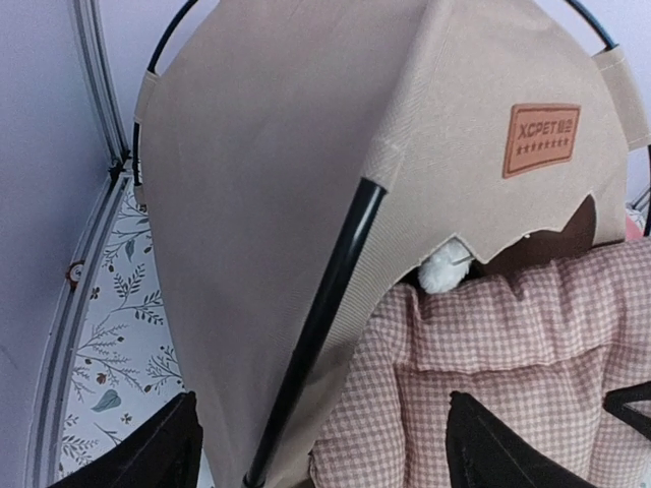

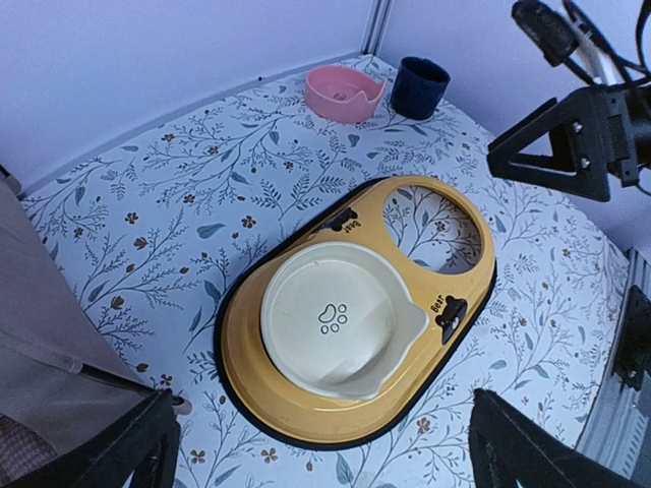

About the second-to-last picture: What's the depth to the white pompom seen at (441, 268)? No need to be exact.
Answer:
about 23 cm
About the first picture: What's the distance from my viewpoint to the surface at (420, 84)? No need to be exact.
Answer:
about 8 cm
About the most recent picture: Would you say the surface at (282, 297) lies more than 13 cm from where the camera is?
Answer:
yep
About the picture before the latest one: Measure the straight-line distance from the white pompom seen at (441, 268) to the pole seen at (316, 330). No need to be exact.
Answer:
about 17 cm
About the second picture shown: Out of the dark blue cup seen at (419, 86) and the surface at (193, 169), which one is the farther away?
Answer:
the dark blue cup seen at (419, 86)
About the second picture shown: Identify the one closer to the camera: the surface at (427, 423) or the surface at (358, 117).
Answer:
the surface at (427, 423)
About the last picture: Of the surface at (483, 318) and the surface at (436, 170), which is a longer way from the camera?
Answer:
the surface at (436, 170)
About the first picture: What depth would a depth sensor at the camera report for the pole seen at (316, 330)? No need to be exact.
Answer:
about 8 cm
